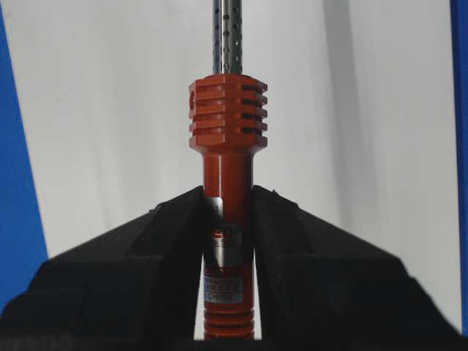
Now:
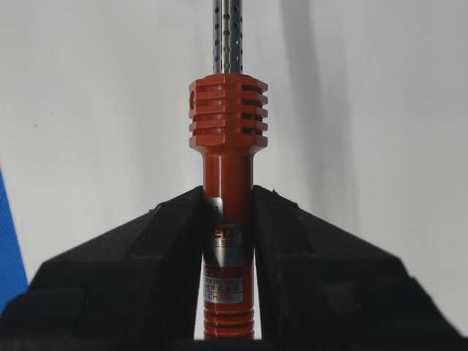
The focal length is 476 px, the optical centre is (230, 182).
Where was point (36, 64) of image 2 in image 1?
[62, 47]
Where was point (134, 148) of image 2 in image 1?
[144, 121]
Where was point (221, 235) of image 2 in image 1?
moved
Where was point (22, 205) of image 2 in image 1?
[43, 173]
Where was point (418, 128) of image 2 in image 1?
[392, 103]
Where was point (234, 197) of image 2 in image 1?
moved
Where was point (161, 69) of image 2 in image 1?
[169, 51]
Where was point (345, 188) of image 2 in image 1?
[330, 157]
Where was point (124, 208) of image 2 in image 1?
[135, 175]
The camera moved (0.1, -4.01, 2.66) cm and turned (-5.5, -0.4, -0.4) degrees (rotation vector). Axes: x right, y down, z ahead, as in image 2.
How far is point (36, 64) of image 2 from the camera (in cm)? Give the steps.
In image 1: (62, 47)
Lens distortion: small
Corrected for the turn = (62, 47) rotated by (5.5, 0.4, 0.4) degrees = (61, -5)
Parallax in y = -5 - 64 = -69 px
Pixels from centre = -5 - 182 = -187 px
Depth = (focal length * move down - pixels from centre * move ahead) / parallax = (476 * (-4.01) - (-187) * 2.66) / (-69) = (-1908.76 - (-497.42)) / (-69) = -1411.34 / (-69) = 20.5 cm
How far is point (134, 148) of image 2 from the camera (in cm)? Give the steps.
In image 1: (144, 121)
Lens distortion: small
Corrected for the turn = (144, 121) rotated by (5.5, 0.4, 0.4) degrees = (147, 73)
Parallax in y = 73 - 148 = -75 px
Pixels from centre = 73 - 182 = -109 px
Depth = (focal length * move down - pixels from centre * move ahead) / parallax = (476 * (-4.01) - (-109) * 2.66) / (-75) = (-1908.76 - (-289.94)) / (-75) = -1618.82 / (-75) = 21.6 cm
